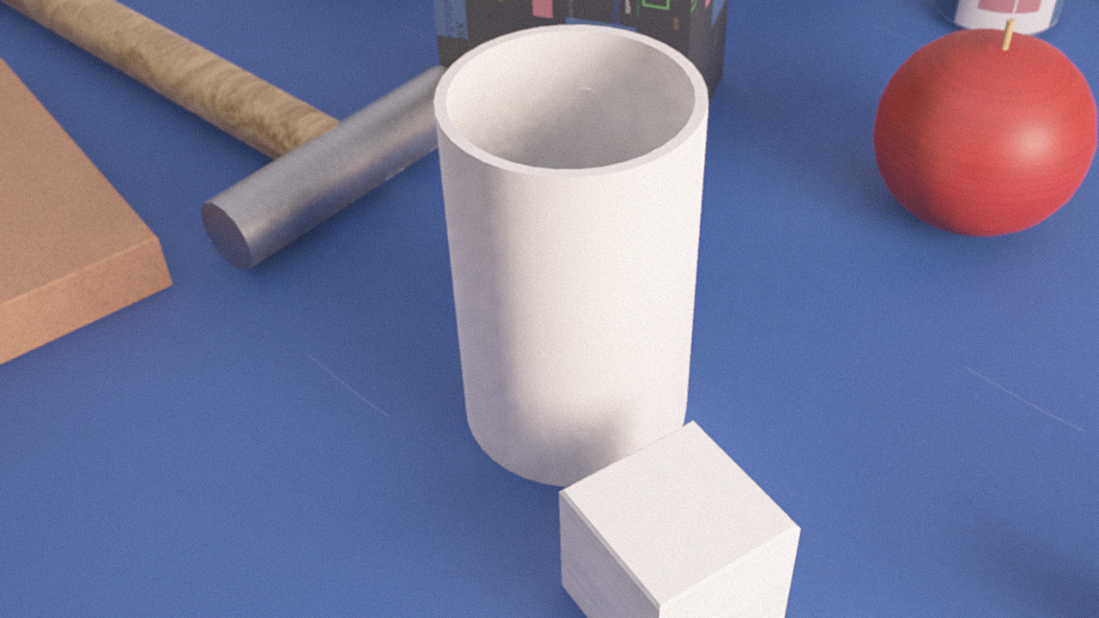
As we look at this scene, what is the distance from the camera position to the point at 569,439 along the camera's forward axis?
0.34m

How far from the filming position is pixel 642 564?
0.948 feet

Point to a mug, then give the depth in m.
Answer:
[572,242], 0.296 m

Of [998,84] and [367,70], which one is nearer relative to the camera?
[998,84]

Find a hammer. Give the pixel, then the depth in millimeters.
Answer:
(261, 120), 462 millimeters

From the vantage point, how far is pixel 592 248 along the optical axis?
29.8 cm

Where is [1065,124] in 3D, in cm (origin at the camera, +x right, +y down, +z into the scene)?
(16.3, -5.8, 39.2)

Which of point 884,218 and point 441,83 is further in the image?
point 884,218

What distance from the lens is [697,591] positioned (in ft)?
0.94

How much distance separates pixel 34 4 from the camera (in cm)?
53.9

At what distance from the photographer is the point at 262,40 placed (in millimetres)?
546

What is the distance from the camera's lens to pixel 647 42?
0.33 meters

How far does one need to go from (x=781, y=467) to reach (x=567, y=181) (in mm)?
126

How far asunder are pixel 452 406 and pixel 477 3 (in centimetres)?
15.9

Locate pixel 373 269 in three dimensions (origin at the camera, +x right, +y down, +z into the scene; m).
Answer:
(-0.061, -0.014, 0.432)

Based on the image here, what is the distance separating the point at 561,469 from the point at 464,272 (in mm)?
68

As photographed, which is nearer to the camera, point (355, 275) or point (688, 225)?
point (688, 225)

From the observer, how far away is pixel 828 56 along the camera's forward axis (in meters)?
0.53

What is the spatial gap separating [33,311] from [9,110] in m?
0.11
